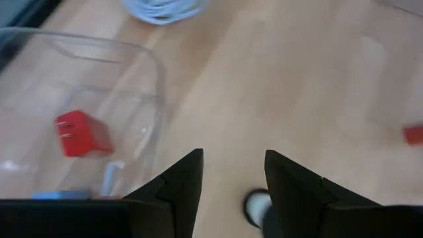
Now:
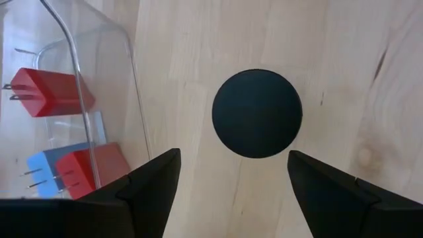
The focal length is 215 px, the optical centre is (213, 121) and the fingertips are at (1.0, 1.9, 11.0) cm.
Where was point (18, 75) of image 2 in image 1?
[70, 114]
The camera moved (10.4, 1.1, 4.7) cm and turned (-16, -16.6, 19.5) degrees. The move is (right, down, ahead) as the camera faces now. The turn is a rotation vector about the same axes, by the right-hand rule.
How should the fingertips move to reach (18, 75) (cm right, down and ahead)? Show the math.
Match in image 1: (70, 114)
Lens distortion: small
Corrected for the turn = (70, 114) rotated by (16, 16.6, -19.5) degrees = (140, 92)
Parallax in x = 140 - 18 = 122 px
Pixels from centre = 140 - 213 = -73 px
Depth = (focal length × move right - pixels from centre × move ahead) / parallax = (215 × 10.4 - (-73) × 4.7) / 122 = (2236 - (-343.1)) / 122 = 2579.1 / 122 = 21.1 cm
Right of the camera ≈ -19.5 cm
Down from the camera ≈ -4.6 cm
Offset = (right, down, depth) - fingertips = (-19.5, -4.6, 21.1) - (1.0, 1.9, 11.0) = (-20.5, -6.5, 10.1) cm
Would the fingertips close on that exact spot? no
